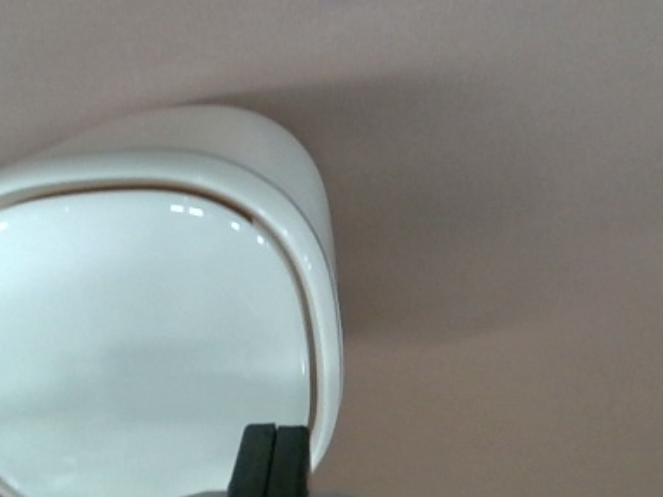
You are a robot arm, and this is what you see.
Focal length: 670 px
Q: What's the spatial distance between point (108, 337) and point (21, 372)? Measure in cm. Just the number.
A: 3.2
Q: Any lid in view?
A: Yes
Q: point (308, 341) vs point (455, 331), which is further away
A: point (455, 331)
